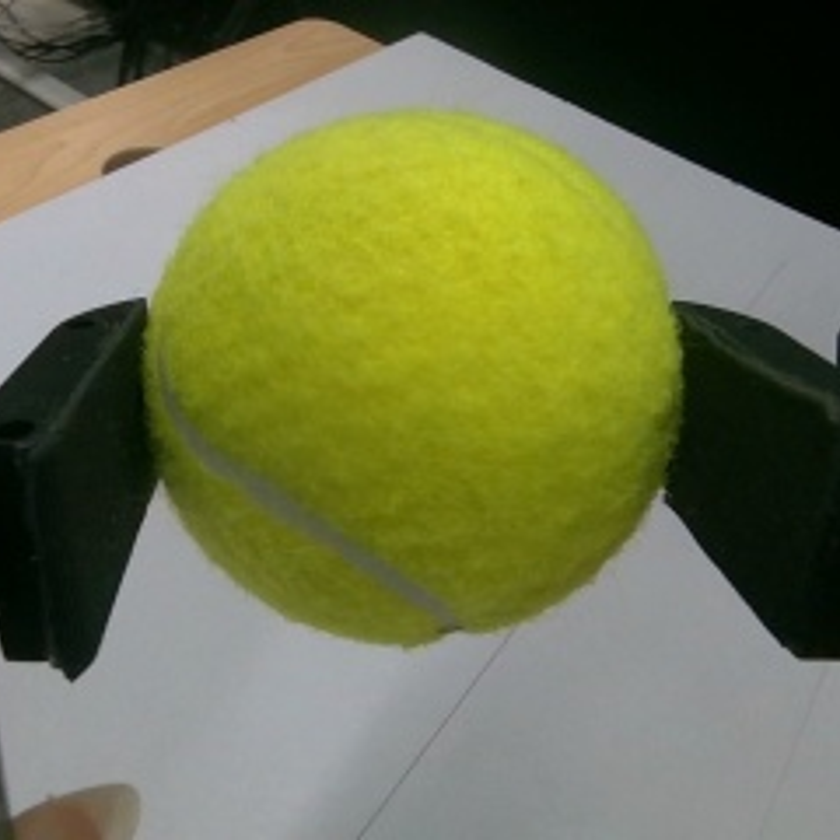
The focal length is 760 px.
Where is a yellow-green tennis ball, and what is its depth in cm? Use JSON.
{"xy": [414, 355], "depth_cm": 6.5}
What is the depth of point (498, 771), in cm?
22.9
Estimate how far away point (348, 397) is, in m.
0.065
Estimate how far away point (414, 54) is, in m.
0.544
